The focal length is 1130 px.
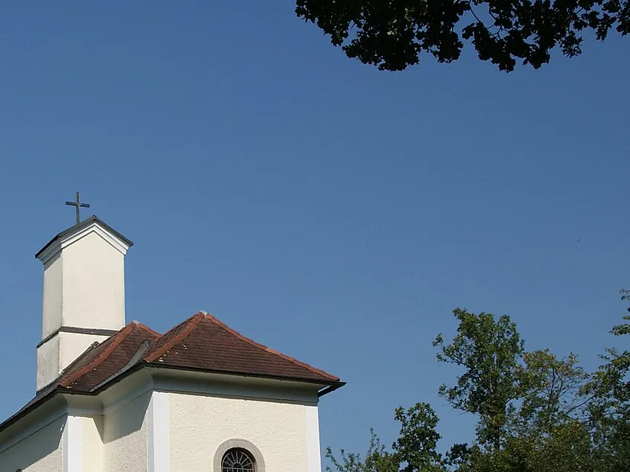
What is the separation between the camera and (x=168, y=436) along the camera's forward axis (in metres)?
22.2

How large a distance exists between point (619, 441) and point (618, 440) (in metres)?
0.05

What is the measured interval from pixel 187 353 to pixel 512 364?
2246 centimetres

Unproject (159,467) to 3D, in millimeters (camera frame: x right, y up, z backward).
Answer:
(-3054, -4554, -21876)

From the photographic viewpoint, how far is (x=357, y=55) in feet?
31.6

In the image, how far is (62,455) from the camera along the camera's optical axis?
947 inches

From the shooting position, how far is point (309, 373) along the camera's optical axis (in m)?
24.2

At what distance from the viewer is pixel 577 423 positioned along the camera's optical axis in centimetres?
3811

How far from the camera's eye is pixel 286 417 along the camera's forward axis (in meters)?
23.9

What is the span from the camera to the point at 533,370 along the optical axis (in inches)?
1693

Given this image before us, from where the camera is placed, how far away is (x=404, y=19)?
9.35m

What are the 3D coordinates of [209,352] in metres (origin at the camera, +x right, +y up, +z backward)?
(-2.25, -2.47, -23.94)

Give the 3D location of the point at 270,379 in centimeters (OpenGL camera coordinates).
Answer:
(-93, -301, -2361)

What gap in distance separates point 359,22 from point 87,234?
21024 millimetres

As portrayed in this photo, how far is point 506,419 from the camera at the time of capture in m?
42.6
